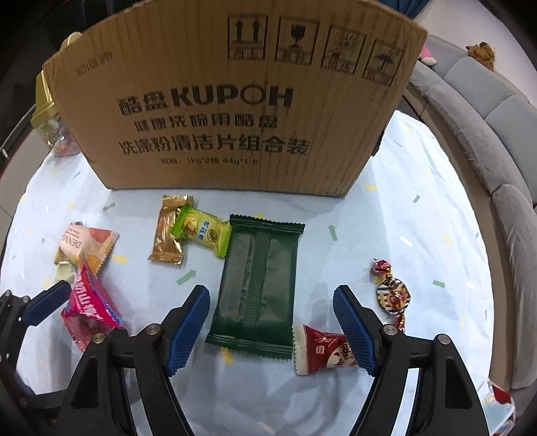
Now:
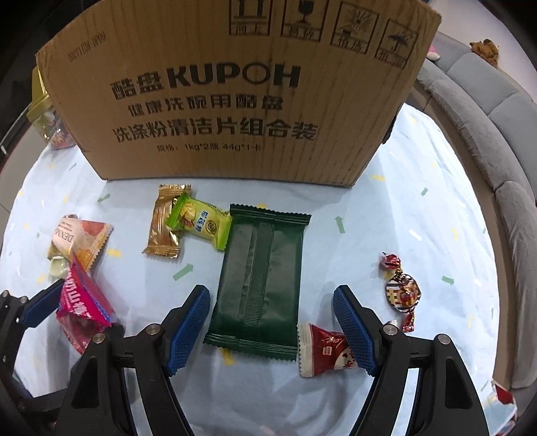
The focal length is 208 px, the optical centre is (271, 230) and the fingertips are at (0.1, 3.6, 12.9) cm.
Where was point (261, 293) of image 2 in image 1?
[259, 297]
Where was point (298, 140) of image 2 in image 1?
[292, 155]
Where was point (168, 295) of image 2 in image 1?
[171, 299]
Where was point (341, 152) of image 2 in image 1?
[333, 165]
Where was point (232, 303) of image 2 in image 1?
[232, 305]
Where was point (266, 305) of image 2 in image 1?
[263, 307]
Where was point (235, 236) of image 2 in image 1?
[234, 244]
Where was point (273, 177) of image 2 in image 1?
[270, 188]
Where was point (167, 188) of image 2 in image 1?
[171, 199]
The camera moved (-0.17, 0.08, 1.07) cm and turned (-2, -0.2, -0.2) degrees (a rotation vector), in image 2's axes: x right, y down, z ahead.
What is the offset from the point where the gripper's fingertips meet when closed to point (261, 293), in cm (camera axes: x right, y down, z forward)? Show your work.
In image 1: (259, 297)
Lens distortion: small
With the camera's turn undone = (259, 297) rotated by (2, 0.2, 0.2) degrees = (260, 289)
Parallax in y = 289 - 293 = -4 px, too small to triangulate
Depth ≈ 11.4 cm
Right of the camera ≈ -0.6 cm
Down from the camera ≈ 3.6 cm
Offset = (right, down, depth) - fingertips = (-0.6, 3.6, 11.4) - (0.1, 3.6, 12.9) = (-0.7, 0.0, -1.5) cm
If I closed now, would that point be between the fingertips? yes
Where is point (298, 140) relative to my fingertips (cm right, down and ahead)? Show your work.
In image 1: (292, 155)
Lens distortion: small
With the camera's turn undone = (292, 155) rotated by (2, 0.2, 0.2) degrees = (293, 147)
Parallax in y = 147 - 140 = 7 px, too small to triangulate
Depth ≈ 11.5 cm
Right of the camera ≈ 1.6 cm
Down from the camera ≈ -5.4 cm
Offset = (right, down, depth) - fingertips = (1.6, -5.4, 11.5) - (0.1, 3.6, 12.9) = (1.5, -9.0, -1.4) cm
If I closed now, would that point be between the fingertips? no
